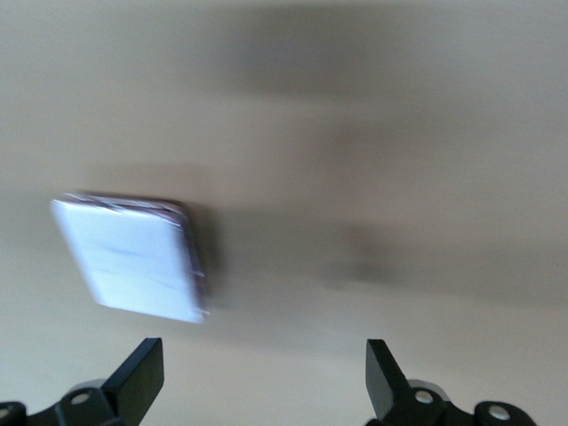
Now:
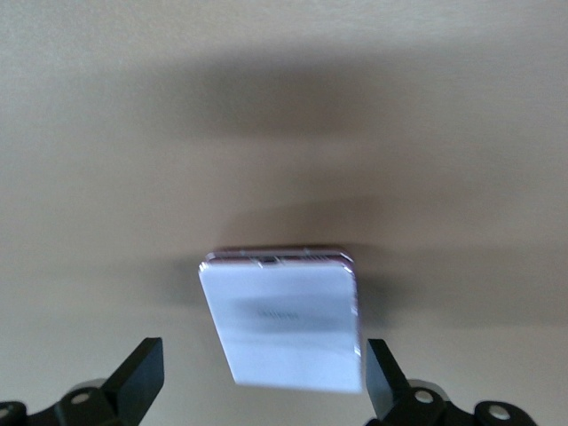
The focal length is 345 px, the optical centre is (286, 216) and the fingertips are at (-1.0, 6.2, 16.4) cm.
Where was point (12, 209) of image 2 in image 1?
out of view
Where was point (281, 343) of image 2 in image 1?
[132, 277]
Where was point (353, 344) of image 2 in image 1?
[184, 283]
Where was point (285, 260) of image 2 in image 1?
[123, 208]
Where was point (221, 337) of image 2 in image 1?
[80, 265]
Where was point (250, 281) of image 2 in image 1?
[97, 222]
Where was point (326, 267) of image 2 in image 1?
[155, 216]
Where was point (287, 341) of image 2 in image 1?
[136, 275]
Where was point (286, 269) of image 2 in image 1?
[125, 216]
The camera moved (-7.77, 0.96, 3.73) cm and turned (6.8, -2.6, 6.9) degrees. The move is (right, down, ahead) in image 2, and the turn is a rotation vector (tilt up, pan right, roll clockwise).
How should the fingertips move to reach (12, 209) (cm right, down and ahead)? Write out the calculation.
Match in image 1: out of view, so can't triangulate
Depth by eye ~ 17.5 cm
Right of the camera ~ -14.1 cm
Down from the camera ~ -0.4 cm
Offset = (right, down, depth) - fingertips = (-14.1, -0.4, 17.5) - (-1.0, 6.2, 16.4) = (-13.1, -6.6, 1.1) cm
Would the fingertips close on that exact spot? no
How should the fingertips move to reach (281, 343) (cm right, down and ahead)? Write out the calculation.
Match in image 1: (132, 277)
Lens distortion: small
Corrected for the turn = (132, 277) rotated by (-6.8, 2.6, -6.9) degrees = (157, 336)
Shift in x = 157 - 281 = -124 px
Pixels from centre = 157 - 286 = -129 px
Depth = (focal length * move right - pixels from centre * move ahead) / shift = (345 * (-7.77) - (-129) * 3.73) / (-124) = (-2680.65 - (-481.17)) / (-124) = -2199.48 / (-124) = 17.7 cm
Right of the camera = (x - centre x) * depth / focal length = (281 - 286) * 17.7 / 345 = -0.3 cm
Down from the camera = (y - centre y) * depth / focal length = (343 - 216) * 17.7 / 345 = 6.5 cm
Offset = (right, down, depth) - fingertips = (-0.3, 6.5, 17.7) - (-1.0, 6.2, 16.4) = (0.7, 0.3, 1.3) cm
Would the fingertips close on that exact spot? maybe
